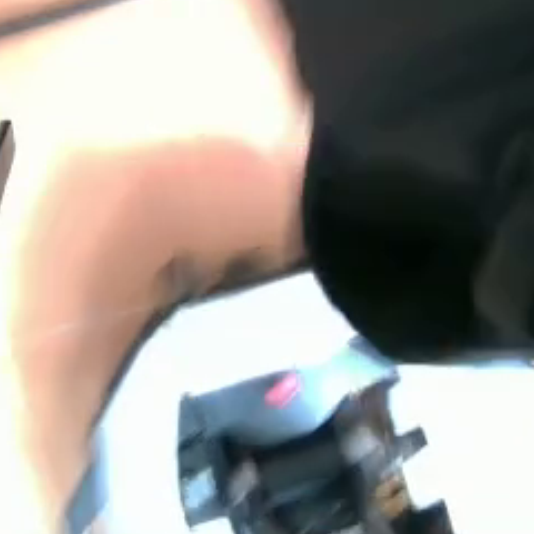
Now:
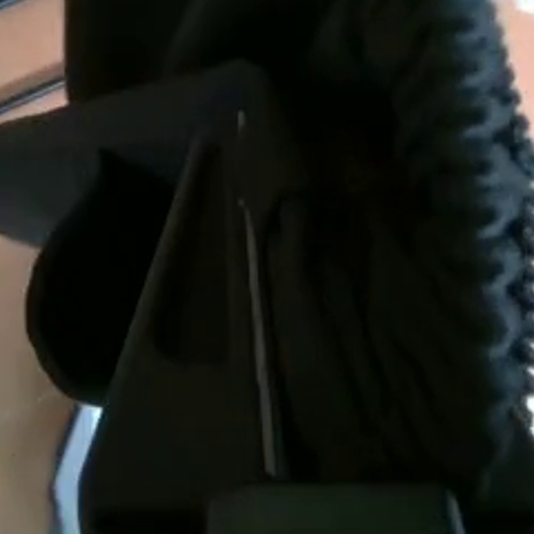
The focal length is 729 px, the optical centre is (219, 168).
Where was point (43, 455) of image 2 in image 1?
[96, 375]
